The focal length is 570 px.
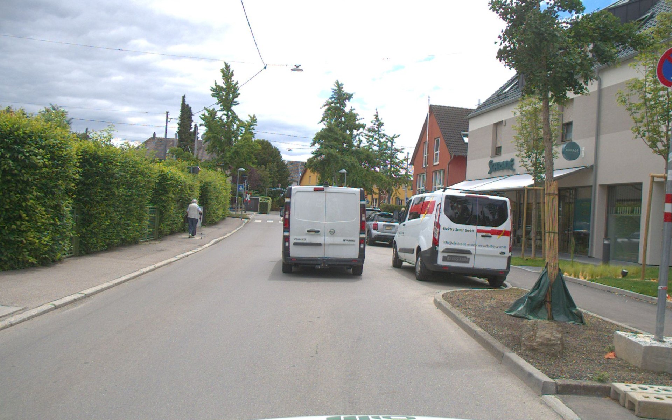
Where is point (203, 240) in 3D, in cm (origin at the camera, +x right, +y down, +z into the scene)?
(-533, 126, 2179)

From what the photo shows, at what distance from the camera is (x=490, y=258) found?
12.0m

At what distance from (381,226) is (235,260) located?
32.6 ft

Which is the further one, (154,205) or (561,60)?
(154,205)

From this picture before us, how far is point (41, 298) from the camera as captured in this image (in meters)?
8.34

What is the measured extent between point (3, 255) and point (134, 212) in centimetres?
689

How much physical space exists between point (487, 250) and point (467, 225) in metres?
0.65

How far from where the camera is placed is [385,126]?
6408 centimetres

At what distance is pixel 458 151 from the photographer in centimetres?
4286

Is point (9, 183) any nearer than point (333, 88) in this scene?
Yes

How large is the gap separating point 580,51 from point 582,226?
16766 mm

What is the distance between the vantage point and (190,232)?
73.8 ft

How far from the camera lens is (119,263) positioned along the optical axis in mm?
13178

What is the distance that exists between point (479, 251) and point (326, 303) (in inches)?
178

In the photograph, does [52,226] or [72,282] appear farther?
[52,226]

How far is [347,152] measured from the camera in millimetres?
54060

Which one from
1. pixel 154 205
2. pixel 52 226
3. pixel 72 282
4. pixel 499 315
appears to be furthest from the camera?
pixel 154 205

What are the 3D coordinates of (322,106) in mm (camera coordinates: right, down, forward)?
(-1840, -9233, 54917)

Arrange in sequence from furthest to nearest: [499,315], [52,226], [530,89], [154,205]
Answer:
1. [154,205]
2. [52,226]
3. [530,89]
4. [499,315]

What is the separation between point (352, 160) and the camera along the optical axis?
45.7 m

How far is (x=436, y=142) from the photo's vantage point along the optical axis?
47.0 meters

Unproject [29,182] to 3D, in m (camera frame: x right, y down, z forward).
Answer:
(-5.68, -0.42, 10.30)

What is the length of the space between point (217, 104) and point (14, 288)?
46.3m
